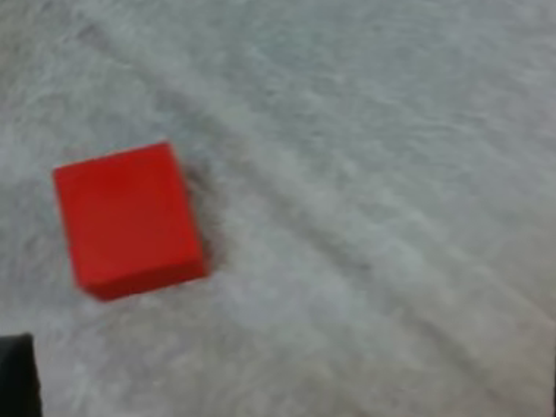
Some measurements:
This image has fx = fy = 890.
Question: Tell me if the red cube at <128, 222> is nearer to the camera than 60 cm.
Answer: Yes.

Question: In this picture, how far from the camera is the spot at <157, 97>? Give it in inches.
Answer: 13.2 in.

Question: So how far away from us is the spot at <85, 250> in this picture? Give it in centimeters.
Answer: 29.9 cm.

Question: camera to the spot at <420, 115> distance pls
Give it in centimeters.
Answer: 32.9 cm.

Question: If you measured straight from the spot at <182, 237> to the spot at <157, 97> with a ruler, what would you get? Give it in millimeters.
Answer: 65 mm.

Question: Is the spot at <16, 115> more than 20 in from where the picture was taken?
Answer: No.

